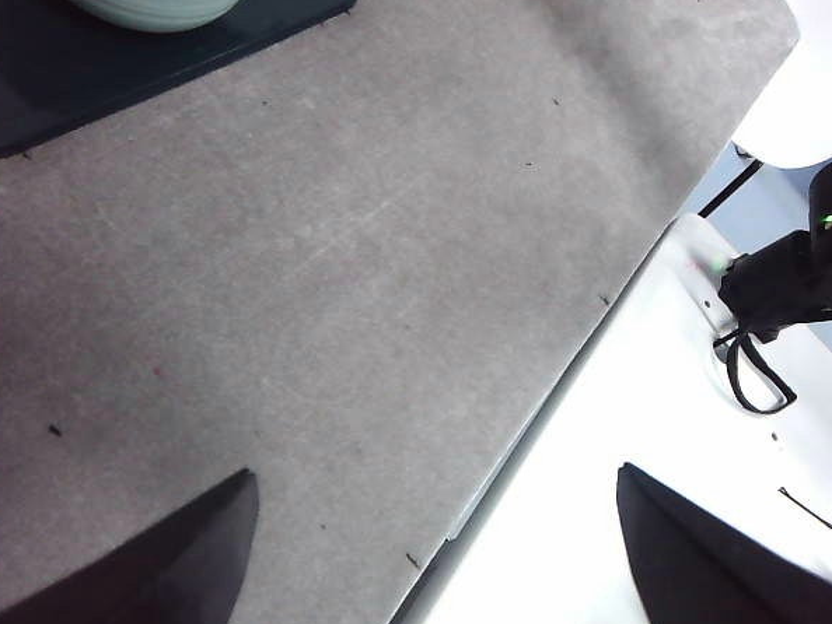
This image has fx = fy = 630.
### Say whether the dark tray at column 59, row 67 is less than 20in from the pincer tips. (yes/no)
Yes

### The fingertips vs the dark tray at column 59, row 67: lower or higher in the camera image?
Lower

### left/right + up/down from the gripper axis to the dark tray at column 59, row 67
6.9in to the left and 3.2in up

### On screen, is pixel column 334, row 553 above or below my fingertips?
Below

